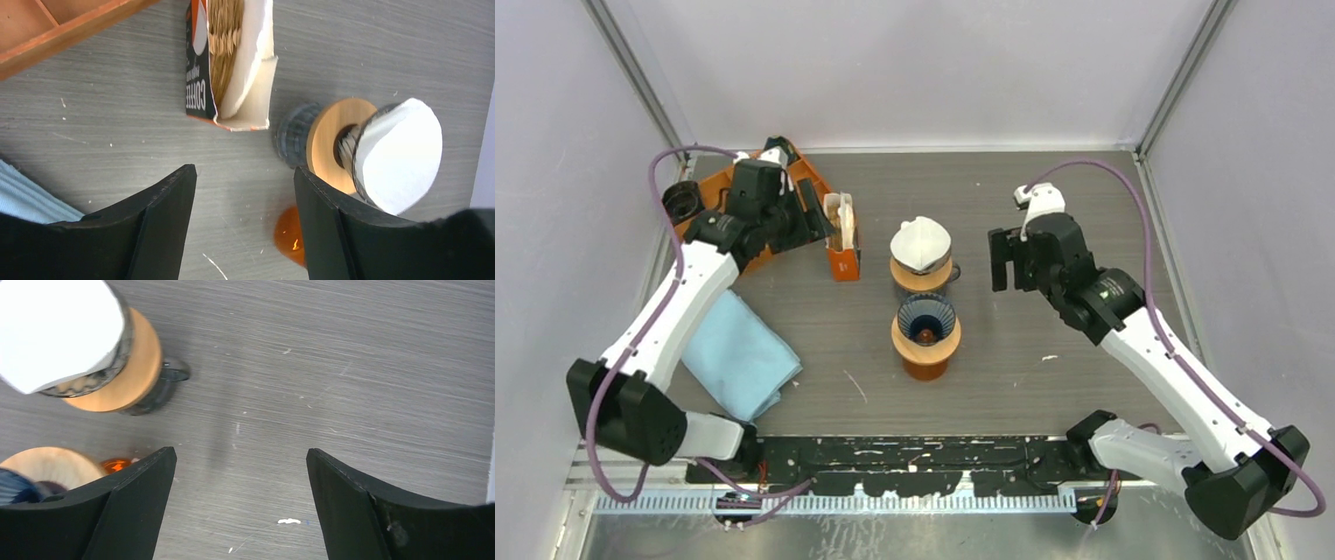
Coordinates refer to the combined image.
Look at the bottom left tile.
Moving straight along its axis, the tool tip reaches the level of the filter at pixel (54, 329) after 9.2 cm.
The left-right offset of the filter at pixel (54, 329) with respect to the end effector is 13.8 cm to the left.
